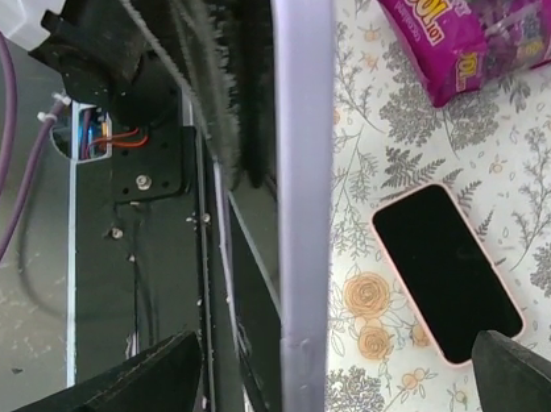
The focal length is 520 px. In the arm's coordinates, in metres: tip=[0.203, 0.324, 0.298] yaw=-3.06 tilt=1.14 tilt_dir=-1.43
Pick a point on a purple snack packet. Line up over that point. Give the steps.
Purple snack packet: at (475, 20)
Where the gripper would land: (332, 346)
Gap right in the picture ≈ 0.086 m
Gap up in the picture ≈ 0.281 m
Picture right, in the arm's axes = (cos(yaw), sin(yaw)) = (cos(-3.06), sin(-3.06)) = (-0.997, -0.082)
Picture up, in the arm's axes = (-sin(yaw), cos(yaw)) = (0.082, -0.997)
Move = gap right × picture right + gap up × picture up = 0.086 × (-0.997, -0.082) + 0.281 × (0.082, -0.997) = (-0.063, -0.287) m
New position = tip + move = (0.203, 0.324) + (-0.063, -0.287) = (0.140, 0.037) m
Length of the move = √((-0.063)² + (-0.287)²) = 0.294 m
Lined up before moving (within 0.02 m)? 0.294 ≥ 0.02, so no
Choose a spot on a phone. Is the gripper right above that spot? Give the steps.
Phone: at (460, 299)
Where the gripper would land: (332, 346)
Gap right in the picture ≈ 0.068 m
Gap up in the picture ≈ 0.075 m
Picture right, in the arm's axes = (cos(yaw), sin(yaw)) = (cos(-3.06), sin(-3.06)) = (-0.997, -0.082)
Picture up, in the arm's axes = (-sin(yaw), cos(yaw)) = (0.082, -0.997)
Move = gap right × picture right + gap up × picture up = 0.068 × (-0.997, -0.082) + 0.075 × (0.082, -0.997) = (-0.062, -0.080) m
New position = tip + move = (0.203, 0.324) + (-0.062, -0.080) = (0.141, 0.244) m
Length of the move = √((-0.062)² + (-0.080)²) = 0.101 m
Lined up (within 0.02 m)? 0.101 ≥ 0.02, so no
